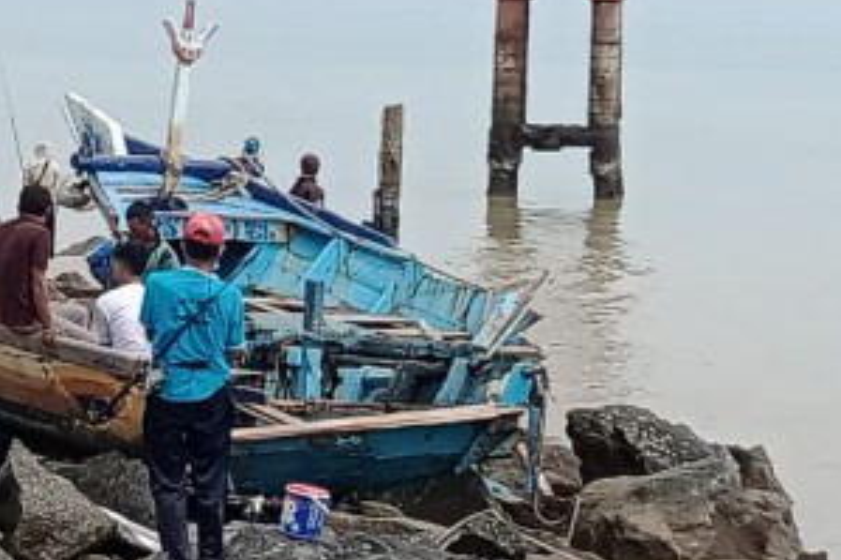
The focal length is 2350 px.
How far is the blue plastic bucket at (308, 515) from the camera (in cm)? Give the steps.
Opposite edges: (304, 483), (305, 541)
Actual size ≈ 29.1 cm
Size in pixels = sqrt((305 - 304)^2 + (541 - 483)^2) = 58 px
Depth = focal length * actual size / size in pixels = 2350 * 29.1 / 58 = 1179.1 cm
